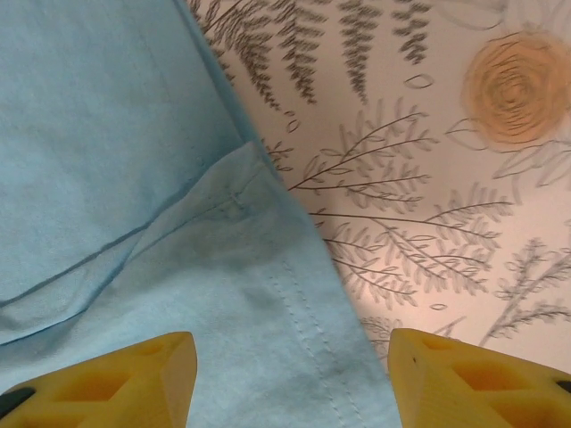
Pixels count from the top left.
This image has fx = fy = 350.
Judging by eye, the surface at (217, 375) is 12.8 centimetres from the camera.
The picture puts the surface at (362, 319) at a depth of 13.4 centimetres.
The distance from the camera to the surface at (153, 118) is 11.8 centimetres.
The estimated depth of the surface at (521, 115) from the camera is 12.4 centimetres.
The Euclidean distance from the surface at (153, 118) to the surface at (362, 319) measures 10.6 centimetres.
